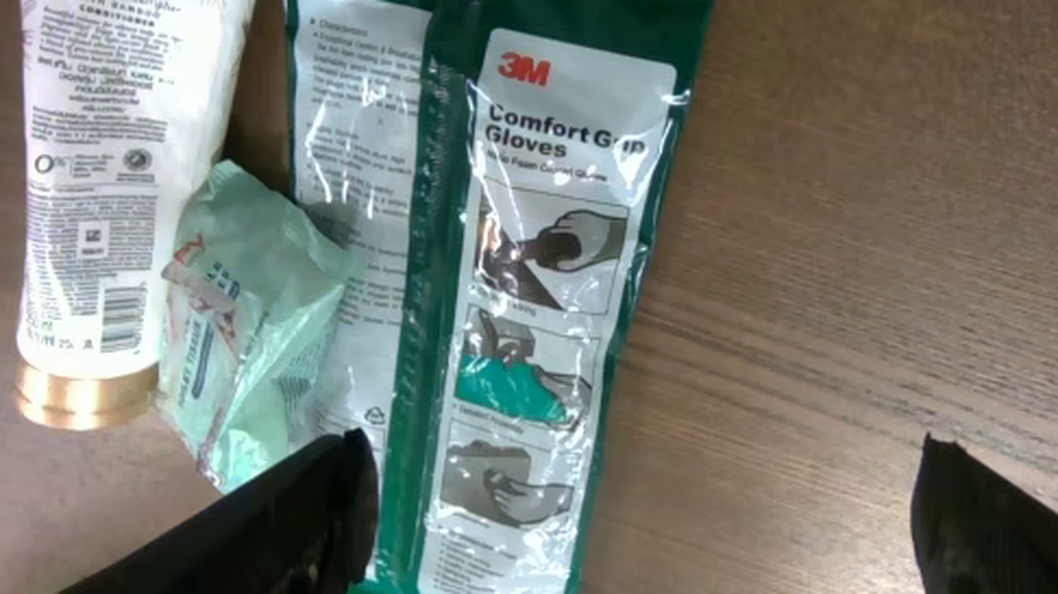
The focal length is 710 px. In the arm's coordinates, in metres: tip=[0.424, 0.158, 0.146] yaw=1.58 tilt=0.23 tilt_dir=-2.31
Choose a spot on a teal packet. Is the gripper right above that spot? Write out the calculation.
Teal packet: at (257, 270)
Going straight down, the gripper lands at: (705, 204)
Offset right in the image ~ -0.149 m
Offset up in the image ~ -0.023 m
Image right, in the arm's axes = (cos(yaw), sin(yaw)) = (cos(1.58), sin(1.58)) = (-0.009, 1.000)
Image up, in the arm's axes = (-sin(yaw), cos(yaw)) = (-1.000, -0.009)
Move = offset right * image right + offset up * image up = -0.149 * (-0.009, 1.000) + (-0.023) * (-1.000, -0.009) = (0.024, -0.149) m
New position = tip + move = (0.424, 0.158) + (0.024, -0.149) = (0.448, 0.009) m
Distance to move = sqrt(0.024**2 + (-0.149)**2) = 0.151 m
Lined up (within 0.02 m)? 0.151 >= 0.02, so no
